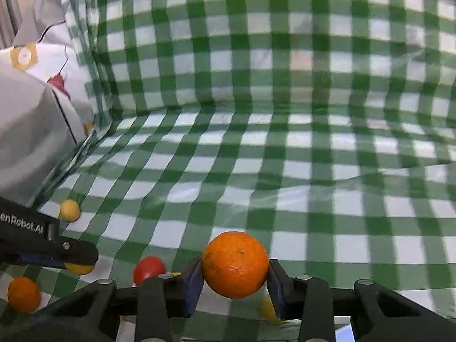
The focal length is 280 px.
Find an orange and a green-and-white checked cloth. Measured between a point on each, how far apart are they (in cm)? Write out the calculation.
Orange: pixel (235, 261), depth ≈ 13.5 cm
Green-and-white checked cloth: pixel (342, 106), depth ≈ 41.0 cm
Gap in the image plane ≈ 25.0 cm
Depth gap = 41.0 − 13.5 = 27.5 cm
Straight-line distance = √(gap in the image plane² + depth gap²) = √(25.0² + 27.5²) = 37.2 cm
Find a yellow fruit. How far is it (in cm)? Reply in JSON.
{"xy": [69, 207], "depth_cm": 29.9}
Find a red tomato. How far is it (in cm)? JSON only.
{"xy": [150, 266], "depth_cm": 23.4}
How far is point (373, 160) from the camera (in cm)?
33.2
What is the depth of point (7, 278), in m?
0.239
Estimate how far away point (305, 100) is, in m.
0.413
